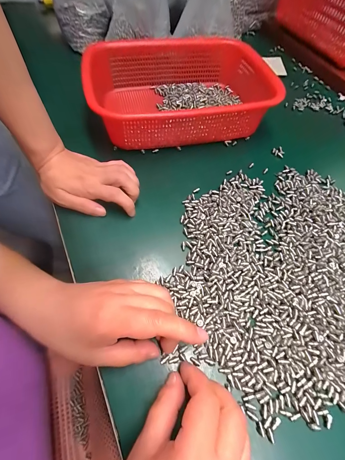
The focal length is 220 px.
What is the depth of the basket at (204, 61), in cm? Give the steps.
Endpoints: (84, 97), (284, 87)
Real size ≈ 33.3 cm
Size in pixels = sqrt((284 - 84)^2 + (97 - 87)^2) = 200 px
Depth = focal length * real size / size in pixels = 220 * 33.3 / 200 = 36.6 cm
